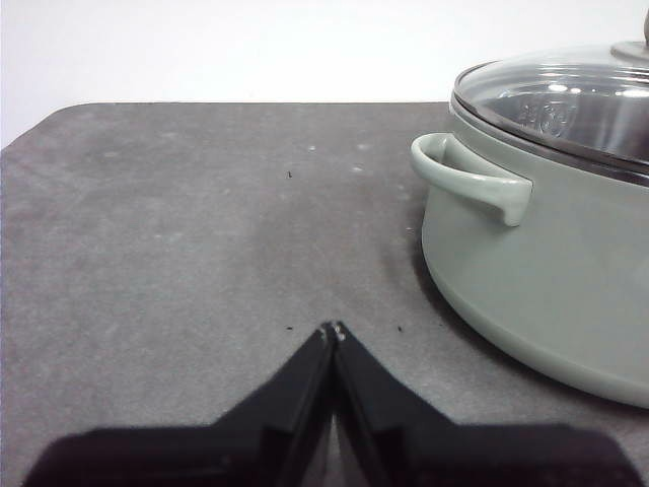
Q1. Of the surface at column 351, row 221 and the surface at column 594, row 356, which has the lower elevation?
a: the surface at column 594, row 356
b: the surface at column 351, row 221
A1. b: the surface at column 351, row 221

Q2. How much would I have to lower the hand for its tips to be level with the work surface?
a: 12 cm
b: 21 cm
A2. a: 12 cm

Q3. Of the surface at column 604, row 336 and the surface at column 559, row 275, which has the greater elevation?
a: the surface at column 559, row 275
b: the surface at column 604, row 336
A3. a: the surface at column 559, row 275

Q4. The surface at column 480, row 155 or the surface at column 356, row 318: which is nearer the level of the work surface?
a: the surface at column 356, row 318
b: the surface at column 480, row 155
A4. a: the surface at column 356, row 318

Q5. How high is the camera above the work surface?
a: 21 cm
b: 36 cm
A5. a: 21 cm

